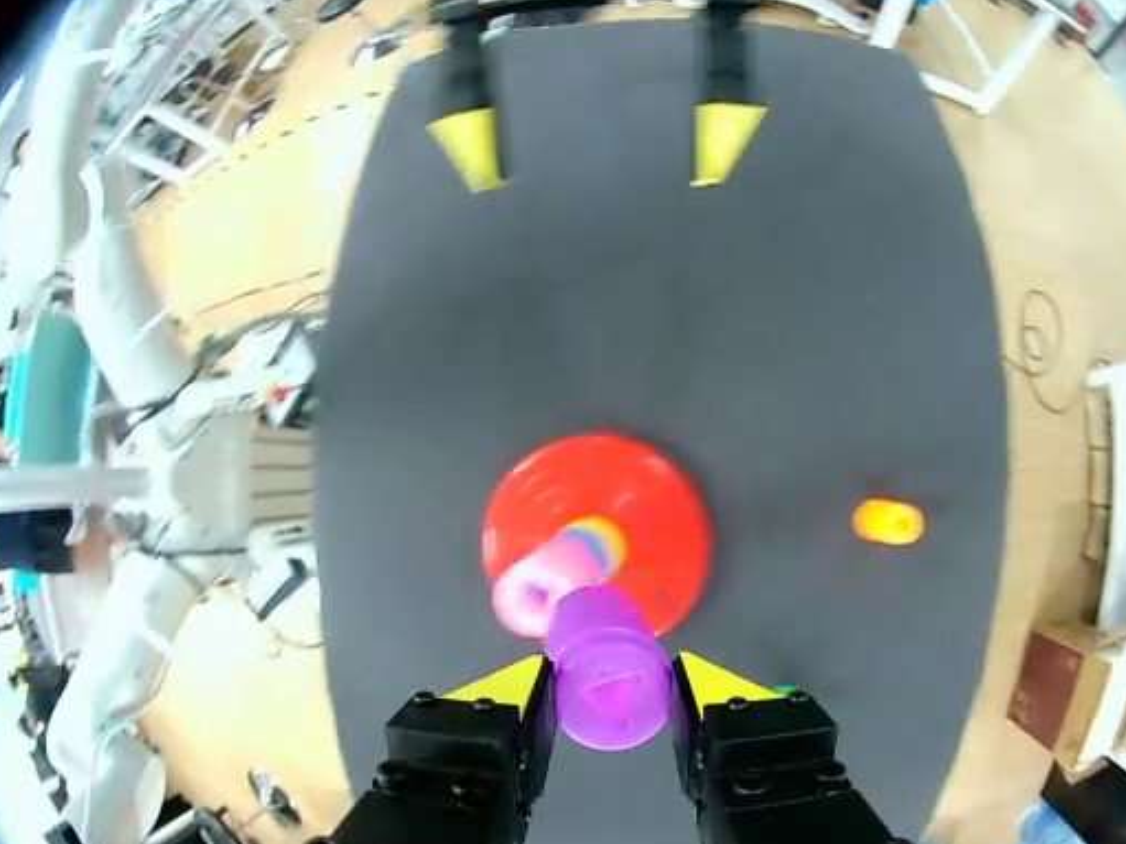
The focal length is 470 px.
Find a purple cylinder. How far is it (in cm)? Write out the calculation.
Location: (607, 655)
Edges: (555, 677), (668, 657)
Size in the image = sqrt((668 - 555)^2 + (677 - 657)^2) = 115 px
True size: about 2.8 cm
Depth = focal length * true size / size in the image = 470 * 2.8 / 115 = 11.4 cm
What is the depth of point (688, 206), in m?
0.339
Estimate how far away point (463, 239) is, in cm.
36.1
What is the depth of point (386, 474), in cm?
38.1
